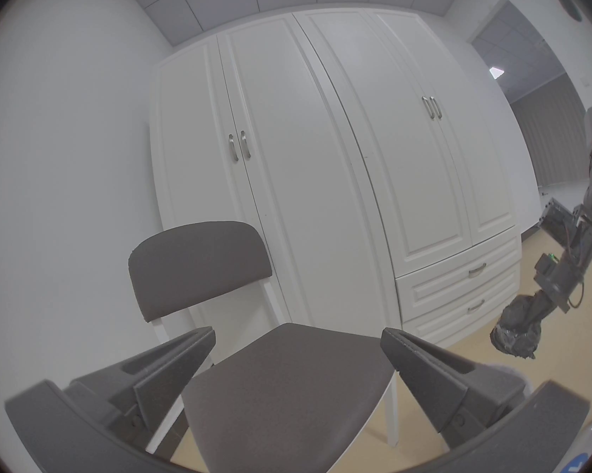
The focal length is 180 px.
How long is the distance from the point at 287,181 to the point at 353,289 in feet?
1.435

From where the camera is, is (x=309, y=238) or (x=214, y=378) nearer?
(x=214, y=378)

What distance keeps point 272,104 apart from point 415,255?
0.767m

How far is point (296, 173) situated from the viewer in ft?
1.974

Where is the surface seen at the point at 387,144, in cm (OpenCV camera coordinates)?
(33.1, -33.4, 58.0)

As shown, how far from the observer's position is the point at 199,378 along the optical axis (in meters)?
0.330

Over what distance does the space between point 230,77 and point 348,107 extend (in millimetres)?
498

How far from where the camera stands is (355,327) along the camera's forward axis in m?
0.618

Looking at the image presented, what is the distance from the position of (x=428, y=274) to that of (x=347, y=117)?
2.132 ft

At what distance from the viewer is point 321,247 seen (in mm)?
610

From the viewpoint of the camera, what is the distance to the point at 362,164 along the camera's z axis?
1.932 feet

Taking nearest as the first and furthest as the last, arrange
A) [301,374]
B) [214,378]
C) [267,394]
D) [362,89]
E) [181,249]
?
[267,394], [301,374], [214,378], [181,249], [362,89]

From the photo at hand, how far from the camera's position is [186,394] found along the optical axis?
0.905ft

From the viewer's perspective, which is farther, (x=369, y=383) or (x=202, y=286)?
(x=202, y=286)

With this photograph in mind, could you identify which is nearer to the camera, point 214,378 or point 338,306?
point 214,378

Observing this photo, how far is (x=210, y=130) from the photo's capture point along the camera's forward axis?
0.608m

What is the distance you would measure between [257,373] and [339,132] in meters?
0.745

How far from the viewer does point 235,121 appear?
23.68 inches

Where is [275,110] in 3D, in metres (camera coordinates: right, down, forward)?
(-0.076, -0.464, 0.593)

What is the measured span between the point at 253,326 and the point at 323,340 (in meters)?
0.334

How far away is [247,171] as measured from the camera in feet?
1.997

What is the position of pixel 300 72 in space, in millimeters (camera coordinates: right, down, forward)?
(16, -650, 578)

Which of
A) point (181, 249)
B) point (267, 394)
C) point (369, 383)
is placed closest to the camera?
point (369, 383)
